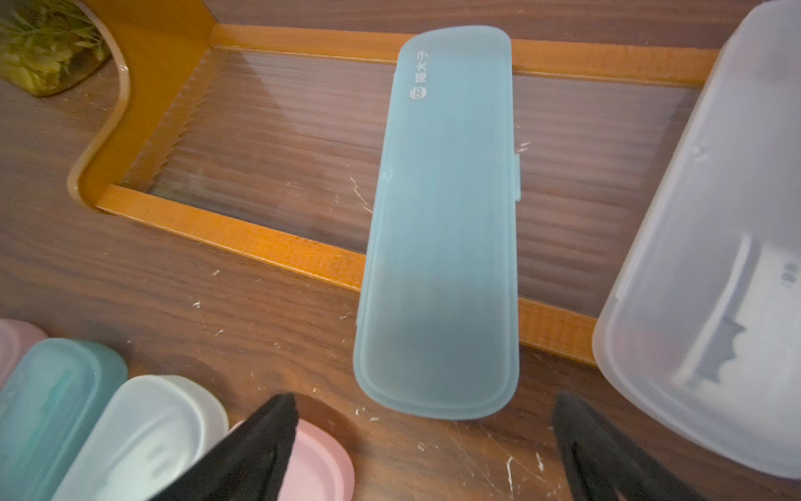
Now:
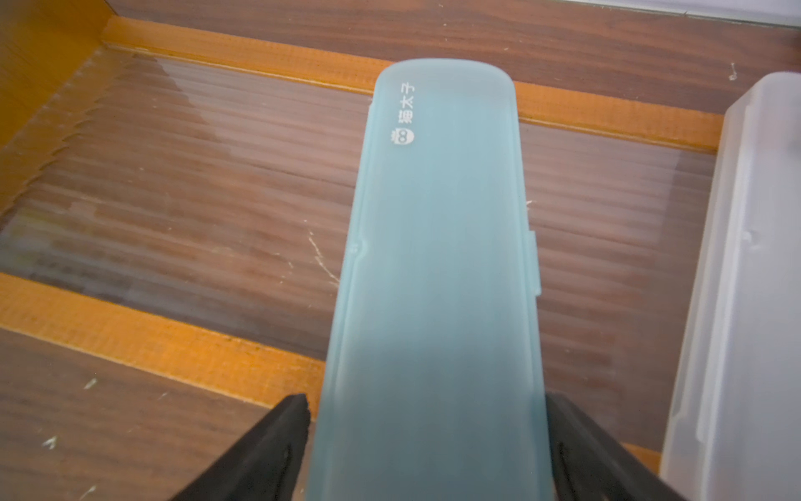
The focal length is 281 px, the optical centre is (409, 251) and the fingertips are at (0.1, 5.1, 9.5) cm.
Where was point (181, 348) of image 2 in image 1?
[269, 243]
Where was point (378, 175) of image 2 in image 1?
[400, 123]
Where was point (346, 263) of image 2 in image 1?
[379, 185]
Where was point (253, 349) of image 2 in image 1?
[312, 244]
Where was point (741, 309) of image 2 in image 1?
[674, 206]
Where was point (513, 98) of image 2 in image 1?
[509, 53]
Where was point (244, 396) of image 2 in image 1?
[307, 271]
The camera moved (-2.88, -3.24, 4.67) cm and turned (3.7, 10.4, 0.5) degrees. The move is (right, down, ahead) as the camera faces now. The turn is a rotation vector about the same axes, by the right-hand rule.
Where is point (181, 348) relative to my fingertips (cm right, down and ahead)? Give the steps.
In image 1: (269, 243)
Lens distortion: small
Corrected for the turn = (269, 243) rotated by (-3.7, -10.4, -0.5) degrees = (198, 263)
Shift in y = 263 - 348 = -85 px
Pixels from centre = 263 - 251 = 12 px
Depth = (focal length × move down - pixels from centre × move ahead) / shift = (281 × (-3.24) - 12 × 4.67) / (-85) = (-910.44 - 56.04) / (-85) = -966.48 / (-85) = 11.4 cm
Right of the camera ≈ -9.4 cm
Down from the camera ≈ 3.7 cm
From the fingertips = (right, down, depth) - fingertips = (-9.4, 3.7, 11.4) - (0.1, 5.1, 9.5) = (-9.5, -1.4, 1.9) cm
Between the fingers? no
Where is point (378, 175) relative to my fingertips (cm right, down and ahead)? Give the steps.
In image 1: (400, 123)
Lens distortion: small
Corrected for the turn = (400, 123) rotated by (-3.7, -10.4, -0.5) degrees = (348, 142)
Shift in y = 142 - 175 = -33 px
Pixels from centre = 142 - 251 = -109 px
Depth = (focal length × move down - pixels from centre × move ahead) / shift = (281 × (-3.24) - (-109) × 4.67) / (-33) = (-910.44 - (-509.03)) / (-33) = -401.41 / (-33) = 12.2 cm
Right of the camera ≈ -1.4 cm
Down from the camera ≈ -3.1 cm
From the fingertips = (right, down, depth) - fingertips = (-1.4, -3.1, 12.2) - (0.1, 5.1, 9.5) = (-1.5, -8.2, 2.7) cm
Between the fingers? no
